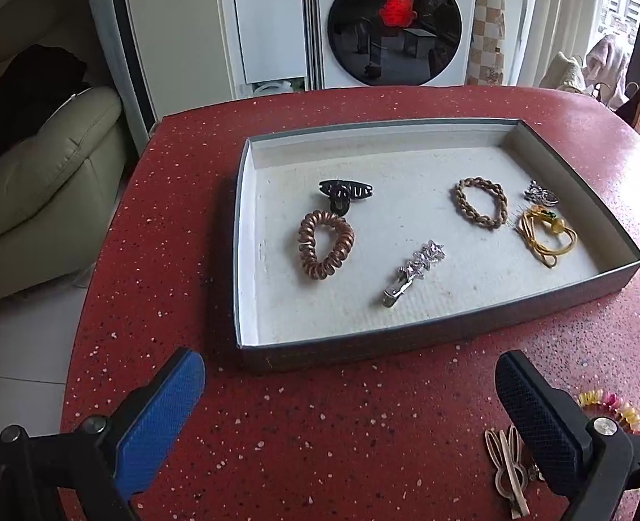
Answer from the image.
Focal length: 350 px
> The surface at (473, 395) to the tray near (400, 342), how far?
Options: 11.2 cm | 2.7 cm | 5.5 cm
5.5 cm
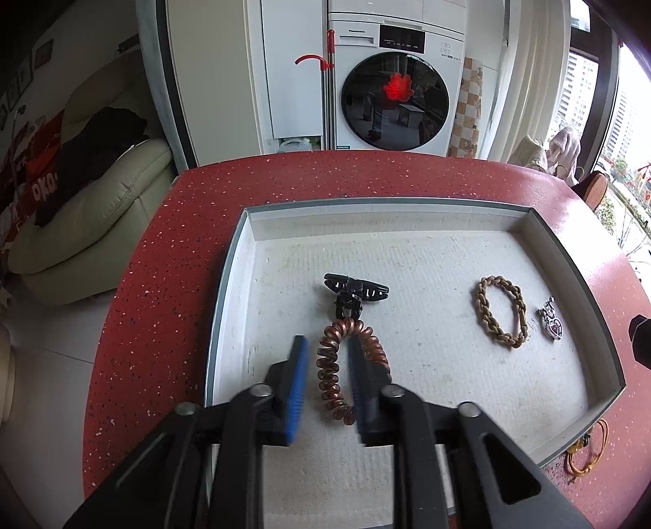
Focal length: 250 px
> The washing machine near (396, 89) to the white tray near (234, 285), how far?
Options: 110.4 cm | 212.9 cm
110.4 cm
